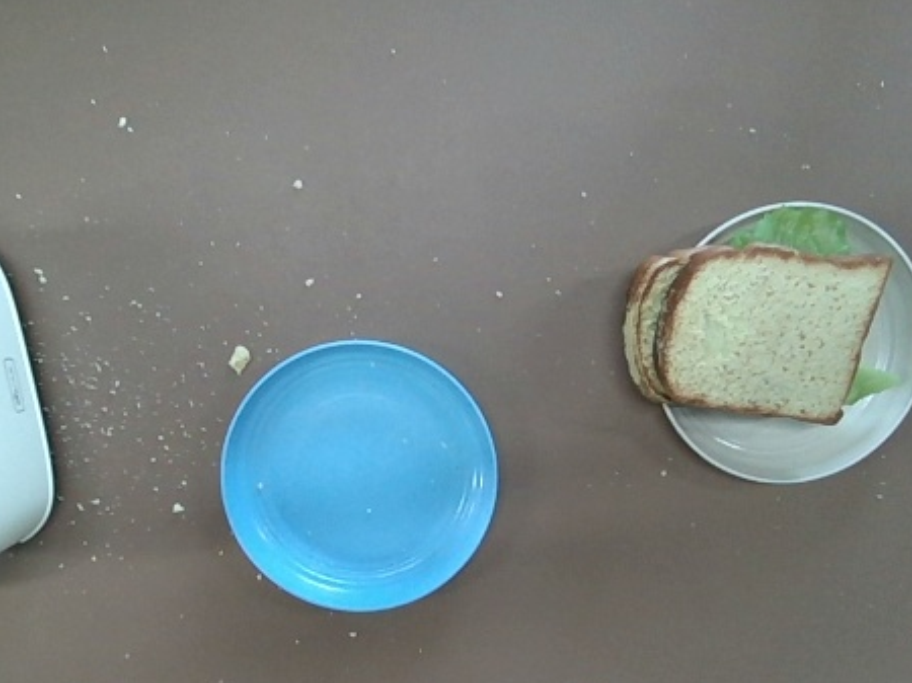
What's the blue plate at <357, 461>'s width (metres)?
Approx. 0.197 meters.
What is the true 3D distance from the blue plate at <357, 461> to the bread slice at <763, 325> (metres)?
Approx. 0.289 meters.
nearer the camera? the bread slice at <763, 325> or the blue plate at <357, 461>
The bread slice.
